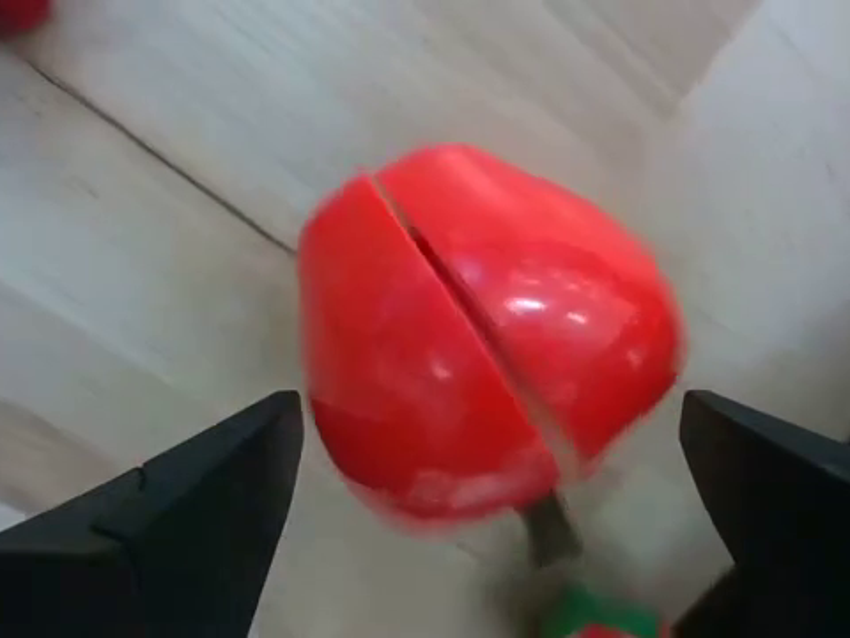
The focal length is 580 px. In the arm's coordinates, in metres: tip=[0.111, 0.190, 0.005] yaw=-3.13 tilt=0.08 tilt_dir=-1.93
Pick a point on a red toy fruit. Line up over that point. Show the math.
Red toy fruit: at (482, 335)
Where the gripper would land: (511, 415)
Error right in the picture ≈ -0.008 m
Error up in the picture ≈ 0.025 m
Picture right, in the arm's axes = (cos(yaw), sin(yaw)) = (cos(-3.13), sin(-3.13)) = (-1.000, -0.012)
Picture up, in the arm's axes = (-sin(yaw), cos(yaw)) = (0.012, -1.000)
Move = error right × picture right + error up × picture up = -0.008 × (-1.000, -0.012) + 0.025 × (0.012, -1.000) = (0.008, -0.025) m
Goal = tip + move = (0.111, 0.190) + (0.008, -0.025) = (0.119, 0.165) m
Distance to move = √(0.008² + (-0.025)²) = 0.026 m
Already lined up (within 0.02 m)? 0.026 ≥ 0.02, so no
